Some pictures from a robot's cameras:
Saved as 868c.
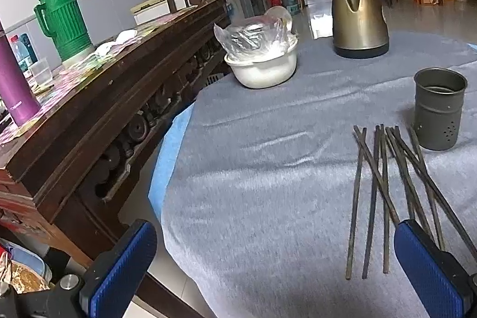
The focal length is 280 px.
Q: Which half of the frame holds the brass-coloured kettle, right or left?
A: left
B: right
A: B
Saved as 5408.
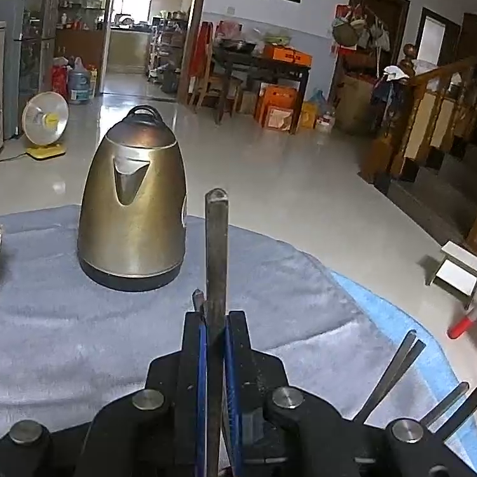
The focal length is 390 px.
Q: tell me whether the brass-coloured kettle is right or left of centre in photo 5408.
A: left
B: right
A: A
